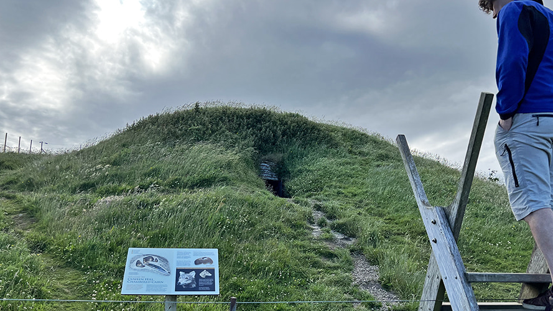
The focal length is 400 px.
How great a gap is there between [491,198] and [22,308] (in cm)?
1384

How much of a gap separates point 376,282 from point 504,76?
220 inches

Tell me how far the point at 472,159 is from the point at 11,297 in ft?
19.4

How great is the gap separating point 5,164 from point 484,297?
63.3 ft

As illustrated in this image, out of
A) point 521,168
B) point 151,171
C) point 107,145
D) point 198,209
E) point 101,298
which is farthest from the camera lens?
point 107,145

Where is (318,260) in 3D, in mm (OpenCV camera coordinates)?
(840, 2087, 7954)

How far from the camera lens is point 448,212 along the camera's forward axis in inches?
131

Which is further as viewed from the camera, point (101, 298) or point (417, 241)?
point (417, 241)

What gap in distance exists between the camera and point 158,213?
863 centimetres

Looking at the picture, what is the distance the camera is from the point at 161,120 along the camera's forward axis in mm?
19014

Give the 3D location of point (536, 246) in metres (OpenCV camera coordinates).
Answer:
(2.24, 0.78, 3.42)

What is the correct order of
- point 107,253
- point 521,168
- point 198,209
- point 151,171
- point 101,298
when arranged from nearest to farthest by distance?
point 521,168 → point 101,298 → point 107,253 → point 198,209 → point 151,171

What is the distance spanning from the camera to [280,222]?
9308 millimetres

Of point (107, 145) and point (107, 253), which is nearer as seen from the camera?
point (107, 253)

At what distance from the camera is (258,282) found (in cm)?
663

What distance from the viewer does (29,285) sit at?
18.9 feet

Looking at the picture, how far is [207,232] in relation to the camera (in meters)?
8.05

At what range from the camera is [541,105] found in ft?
8.75

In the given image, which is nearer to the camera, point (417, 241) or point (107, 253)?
point (107, 253)

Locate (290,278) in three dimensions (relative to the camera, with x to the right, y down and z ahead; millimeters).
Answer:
(252, 2150, 7048)

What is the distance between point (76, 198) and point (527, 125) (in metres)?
10.4

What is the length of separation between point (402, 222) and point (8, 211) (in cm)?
997

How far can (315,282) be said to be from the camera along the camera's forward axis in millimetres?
7085
